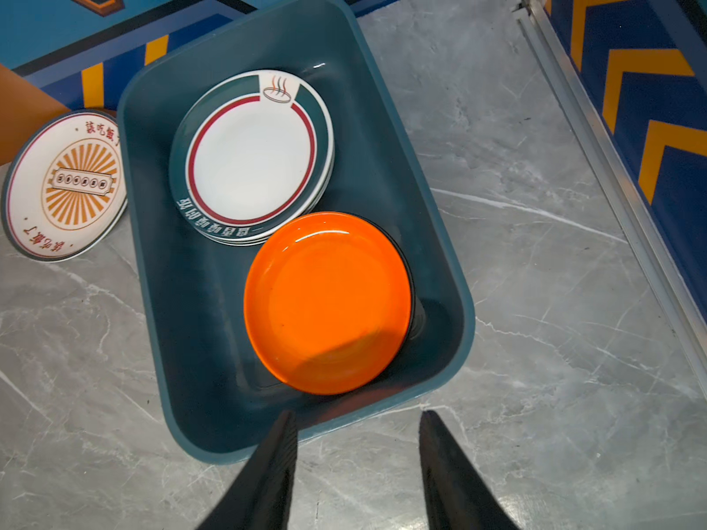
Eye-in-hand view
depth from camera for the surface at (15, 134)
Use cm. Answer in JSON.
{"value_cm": 38.4}
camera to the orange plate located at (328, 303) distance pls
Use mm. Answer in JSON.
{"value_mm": 284}
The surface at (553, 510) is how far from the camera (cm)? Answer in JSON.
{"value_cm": 24.6}
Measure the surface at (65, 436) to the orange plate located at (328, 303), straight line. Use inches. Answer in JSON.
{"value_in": 12.4}
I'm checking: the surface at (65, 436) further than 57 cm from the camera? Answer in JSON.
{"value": false}
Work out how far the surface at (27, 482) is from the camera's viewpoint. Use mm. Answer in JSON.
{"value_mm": 322}
